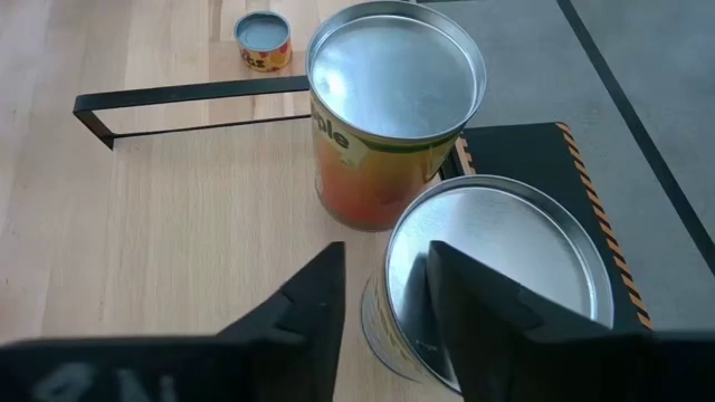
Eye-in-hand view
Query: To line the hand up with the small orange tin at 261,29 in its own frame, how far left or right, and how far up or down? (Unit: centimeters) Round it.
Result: 13 centimeters to the left, 10 centimeters up
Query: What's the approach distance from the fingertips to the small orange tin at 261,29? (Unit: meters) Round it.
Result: around 0.38 meters
